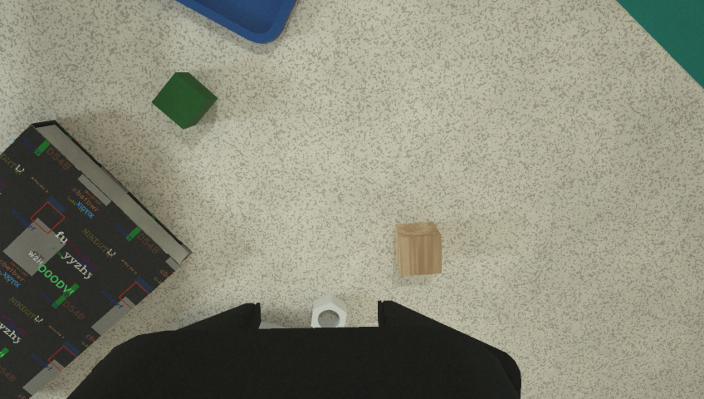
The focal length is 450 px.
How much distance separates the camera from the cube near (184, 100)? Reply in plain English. Maybe 11 inches.
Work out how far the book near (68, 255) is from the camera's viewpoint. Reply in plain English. Maybe 12 inches.
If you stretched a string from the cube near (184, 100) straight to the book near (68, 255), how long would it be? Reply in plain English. Around 5 inches, point to point.
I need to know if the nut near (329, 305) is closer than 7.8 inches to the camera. no
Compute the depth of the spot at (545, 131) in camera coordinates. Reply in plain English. Roughly 13 inches.
